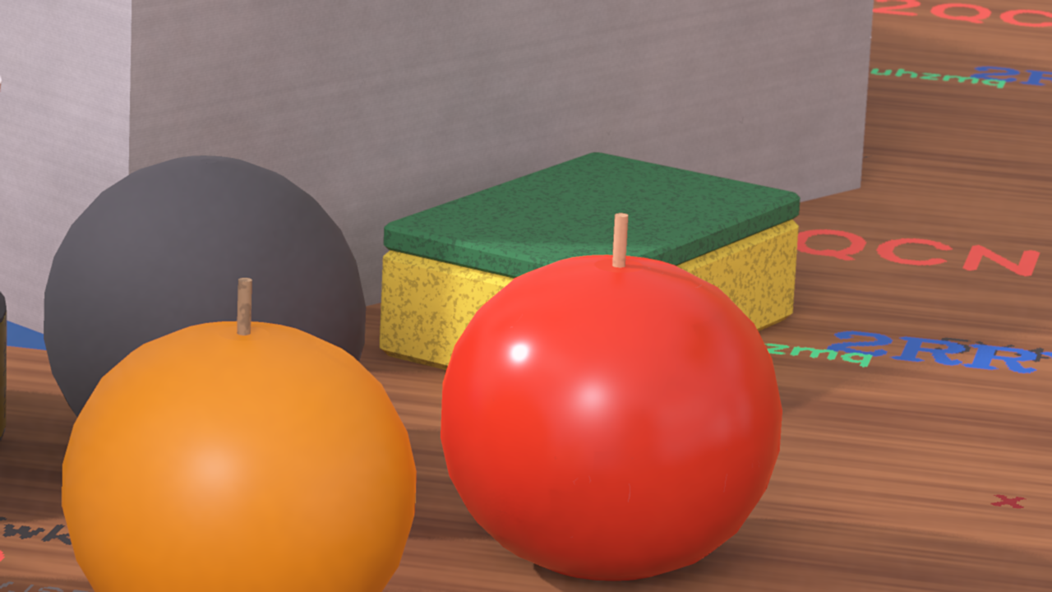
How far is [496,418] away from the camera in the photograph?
30.02 inches

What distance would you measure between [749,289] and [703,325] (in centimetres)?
17.8

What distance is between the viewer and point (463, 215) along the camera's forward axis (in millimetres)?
924

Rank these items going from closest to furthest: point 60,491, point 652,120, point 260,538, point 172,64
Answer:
point 260,538, point 60,491, point 172,64, point 652,120

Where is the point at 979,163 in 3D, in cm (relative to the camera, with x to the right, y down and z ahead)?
(12.7, -3.7, 112.0)

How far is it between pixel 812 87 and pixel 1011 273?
85 millimetres

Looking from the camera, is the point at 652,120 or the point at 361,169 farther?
the point at 652,120

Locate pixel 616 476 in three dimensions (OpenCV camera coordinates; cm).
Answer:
(1.7, 3.4, 75.6)

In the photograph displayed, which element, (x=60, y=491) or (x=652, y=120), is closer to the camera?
(x=60, y=491)

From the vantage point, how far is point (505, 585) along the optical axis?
78.2cm

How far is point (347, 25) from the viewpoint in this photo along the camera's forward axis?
0.934 metres

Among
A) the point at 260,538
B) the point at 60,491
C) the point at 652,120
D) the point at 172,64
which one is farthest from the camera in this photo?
the point at 652,120

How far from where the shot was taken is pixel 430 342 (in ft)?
2.993

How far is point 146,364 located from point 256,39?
7.95 inches

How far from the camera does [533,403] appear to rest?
758 millimetres

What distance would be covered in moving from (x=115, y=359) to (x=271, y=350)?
0.281 feet

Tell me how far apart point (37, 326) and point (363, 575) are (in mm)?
226

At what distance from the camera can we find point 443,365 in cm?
91.2

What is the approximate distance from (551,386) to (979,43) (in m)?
0.539

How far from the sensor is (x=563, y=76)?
992 millimetres

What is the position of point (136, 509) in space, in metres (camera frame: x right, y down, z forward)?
(-0.069, 0.038, 0.711)

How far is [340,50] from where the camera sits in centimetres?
93.4
